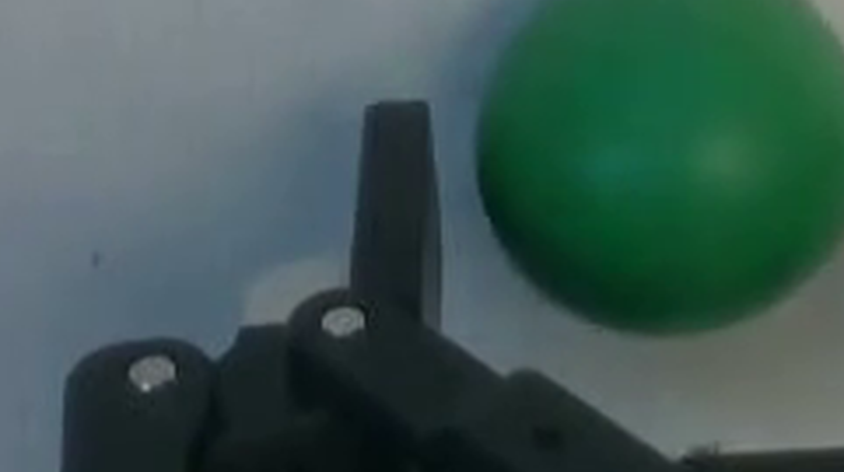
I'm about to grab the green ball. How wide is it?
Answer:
1.7 inches
